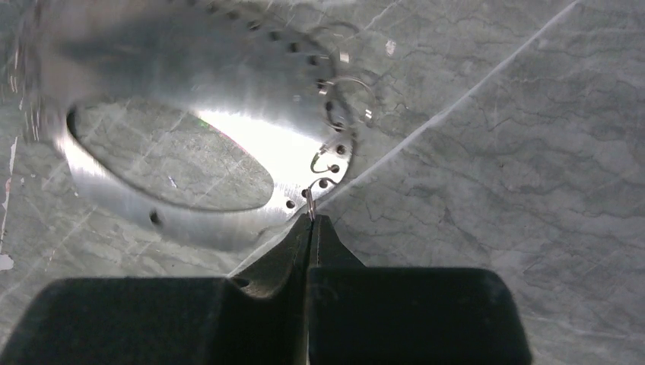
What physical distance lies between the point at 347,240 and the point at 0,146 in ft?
0.664

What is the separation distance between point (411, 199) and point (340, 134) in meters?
0.042

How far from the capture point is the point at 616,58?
11.6cm

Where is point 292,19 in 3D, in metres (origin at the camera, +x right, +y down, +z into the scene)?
(-0.015, -0.066, 0.135)

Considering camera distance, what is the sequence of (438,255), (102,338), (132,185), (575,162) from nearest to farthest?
(102,338) → (575,162) → (438,255) → (132,185)

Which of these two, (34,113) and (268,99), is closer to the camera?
(268,99)

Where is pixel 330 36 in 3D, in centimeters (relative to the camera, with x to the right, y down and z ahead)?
(0.1, -5.9, 13.4)

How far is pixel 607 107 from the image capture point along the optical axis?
12.1cm

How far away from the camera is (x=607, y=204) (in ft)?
0.425

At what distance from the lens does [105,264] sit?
0.192 m

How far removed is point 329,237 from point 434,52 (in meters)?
0.082

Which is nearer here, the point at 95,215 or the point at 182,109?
the point at 182,109

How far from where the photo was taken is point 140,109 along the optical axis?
0.527 feet

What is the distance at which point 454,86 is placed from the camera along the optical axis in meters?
0.129

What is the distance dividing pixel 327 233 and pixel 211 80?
0.292 feet

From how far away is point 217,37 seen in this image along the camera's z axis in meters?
0.143

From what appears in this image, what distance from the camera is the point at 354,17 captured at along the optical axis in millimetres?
130
